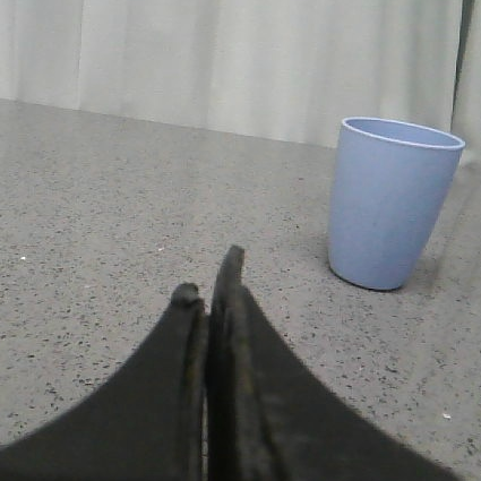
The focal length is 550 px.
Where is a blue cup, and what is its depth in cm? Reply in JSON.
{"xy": [394, 165], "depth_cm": 33.6}
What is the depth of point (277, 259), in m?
0.404
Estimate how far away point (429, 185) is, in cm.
34.1
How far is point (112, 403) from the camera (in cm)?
7.3
